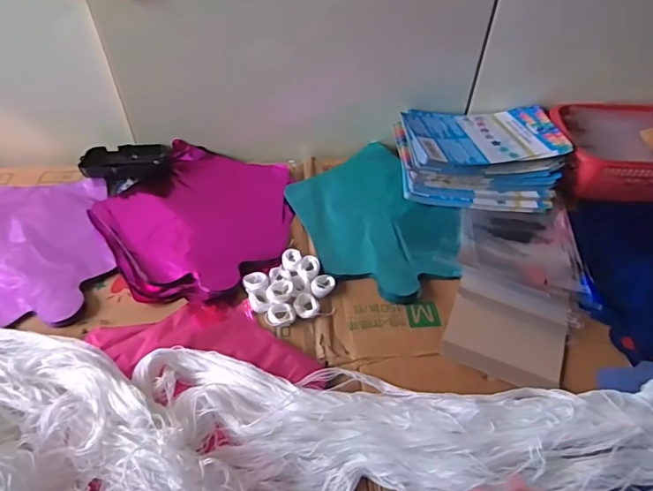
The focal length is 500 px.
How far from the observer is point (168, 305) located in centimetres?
52.9

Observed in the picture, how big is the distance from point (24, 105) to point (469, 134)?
23.29 inches

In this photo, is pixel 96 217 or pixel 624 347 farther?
pixel 96 217

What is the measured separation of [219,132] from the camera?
70.4 cm

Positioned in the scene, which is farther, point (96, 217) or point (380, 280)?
point (96, 217)

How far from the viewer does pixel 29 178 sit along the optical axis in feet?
2.261

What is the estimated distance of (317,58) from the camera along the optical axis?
2.260ft

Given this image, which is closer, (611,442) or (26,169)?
(611,442)

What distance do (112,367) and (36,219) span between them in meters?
0.282

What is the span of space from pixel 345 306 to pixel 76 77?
0.457m

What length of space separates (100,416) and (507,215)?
0.520 meters

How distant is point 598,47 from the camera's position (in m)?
0.674

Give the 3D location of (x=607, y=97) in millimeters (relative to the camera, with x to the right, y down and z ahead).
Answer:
(420, -221, 741)

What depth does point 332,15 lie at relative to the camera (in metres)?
0.661

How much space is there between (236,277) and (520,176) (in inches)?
15.03

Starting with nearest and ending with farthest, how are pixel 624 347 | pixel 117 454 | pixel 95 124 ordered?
pixel 117 454
pixel 624 347
pixel 95 124

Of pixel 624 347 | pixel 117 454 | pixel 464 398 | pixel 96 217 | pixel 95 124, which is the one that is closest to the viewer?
pixel 117 454

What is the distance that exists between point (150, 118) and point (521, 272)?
1.701 ft

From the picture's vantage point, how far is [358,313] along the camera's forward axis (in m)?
0.531

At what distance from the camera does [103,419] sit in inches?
16.00

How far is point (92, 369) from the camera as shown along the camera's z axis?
430 mm

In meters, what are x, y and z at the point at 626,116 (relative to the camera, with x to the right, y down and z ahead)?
(0.432, -0.186, 0.712)

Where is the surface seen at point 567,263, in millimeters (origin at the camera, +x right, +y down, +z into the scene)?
(284, 21, 582)
